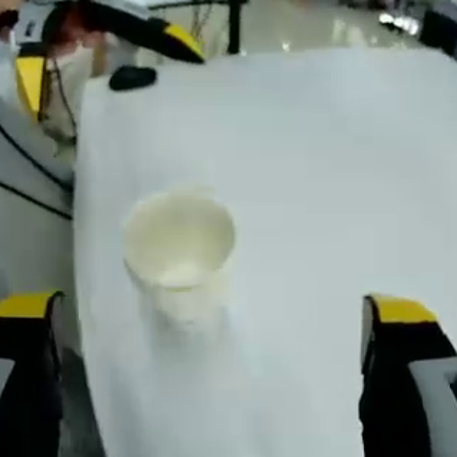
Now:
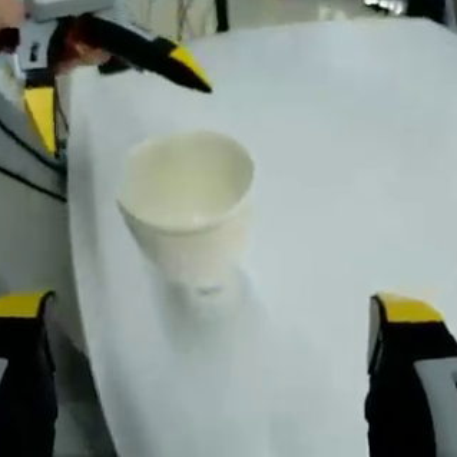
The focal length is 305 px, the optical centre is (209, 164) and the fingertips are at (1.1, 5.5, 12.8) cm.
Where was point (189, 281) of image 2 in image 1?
[174, 312]
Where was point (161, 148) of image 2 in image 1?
[159, 205]
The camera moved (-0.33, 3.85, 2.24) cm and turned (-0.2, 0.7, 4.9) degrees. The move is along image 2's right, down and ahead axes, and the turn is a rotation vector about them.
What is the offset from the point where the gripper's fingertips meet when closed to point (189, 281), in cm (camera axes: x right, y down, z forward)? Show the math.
In image 1: (174, 312)
Lens distortion: too large to triangulate
Depth by eye: about 16.5 cm
Right of the camera: about -1.1 cm
Down from the camera: about 6.7 cm
From the fingertips = (right, down, depth) - fingertips = (-1.1, 6.7, 16.5) - (1.1, 5.5, 12.8) = (-2.2, 1.2, 3.7) cm
Between the fingers? no
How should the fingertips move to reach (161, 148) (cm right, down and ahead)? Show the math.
In image 1: (159, 205)
Lens distortion: small
With the camera's turn undone = (159, 205) rotated by (0.2, -0.7, -4.9) degrees = (159, 208)
Shift in y = 208 - 148 = 60 px
Pixels from centre = 208 - 164 = 44 px
Depth = (focal length * move down - pixels from centre * move ahead) / shift = (305 * 3.85 - 44 * 2.24) / 60 = (1174.25 - 98.56) / 60 = 1075.69 / 60 = 17.9 cm
Right of the camera = (x - centre x) * depth / focal length = (161 - 209) * 17.9 / 305 = -2.8 cm
Down from the camera = (y - centre y) * depth / focal length = (148 - 164) * 17.9 / 305 = -0.9 cm
From the fingertips = (right, down, depth) - fingertips = (-2.8, -0.9, 17.9) - (1.1, 5.5, 12.8) = (-3.9, -6.4, 5.1) cm
Between the fingers? no
